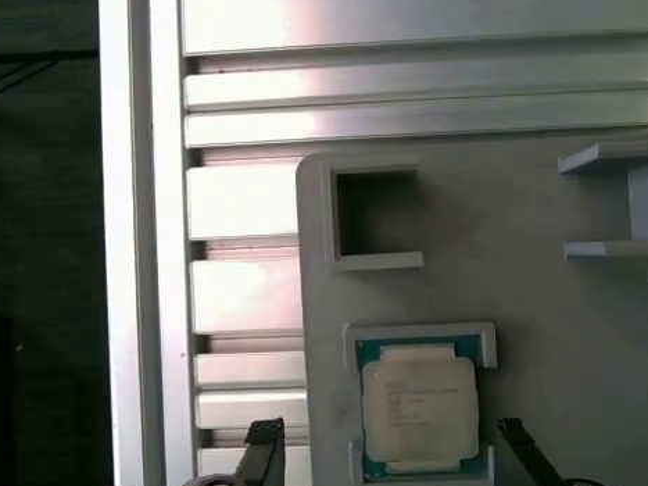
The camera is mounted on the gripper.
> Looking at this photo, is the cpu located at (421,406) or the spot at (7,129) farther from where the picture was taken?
spot at (7,129)
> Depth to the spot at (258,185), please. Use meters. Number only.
0.236
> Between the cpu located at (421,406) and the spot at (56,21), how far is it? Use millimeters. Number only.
1222
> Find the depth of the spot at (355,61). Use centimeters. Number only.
23.4
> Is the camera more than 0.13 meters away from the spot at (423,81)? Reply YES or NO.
YES
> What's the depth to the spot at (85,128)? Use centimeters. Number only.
113.4
